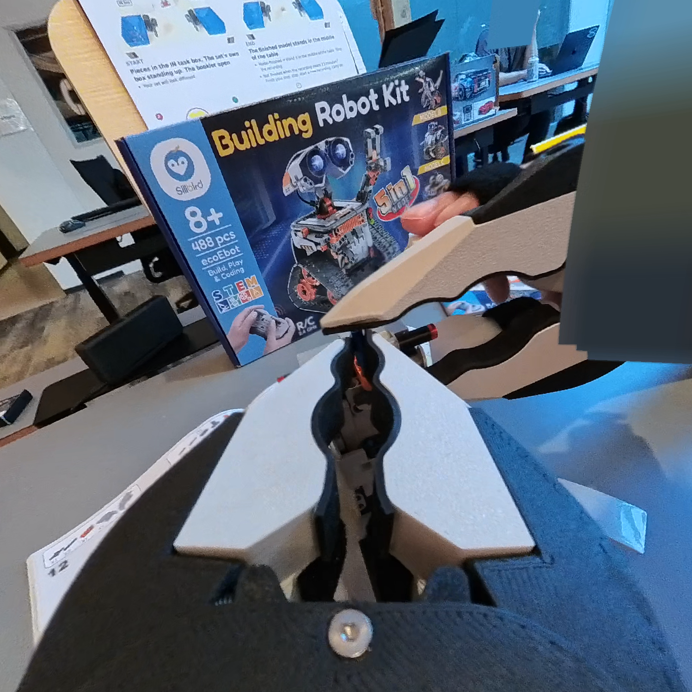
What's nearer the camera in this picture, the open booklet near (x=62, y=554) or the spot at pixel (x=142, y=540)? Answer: The spot at pixel (x=142, y=540)
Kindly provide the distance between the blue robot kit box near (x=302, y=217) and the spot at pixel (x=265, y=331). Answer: About 125 millimeters
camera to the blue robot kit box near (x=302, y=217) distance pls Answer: About 387 millimeters
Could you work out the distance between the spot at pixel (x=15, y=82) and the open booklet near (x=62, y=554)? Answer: About 4653 millimeters
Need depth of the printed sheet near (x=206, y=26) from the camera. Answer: About 433 millimeters
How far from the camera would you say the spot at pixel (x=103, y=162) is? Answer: About 2191 millimeters
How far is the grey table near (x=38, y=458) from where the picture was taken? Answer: About 372 millimeters
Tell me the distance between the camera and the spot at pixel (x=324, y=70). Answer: About 498 millimeters
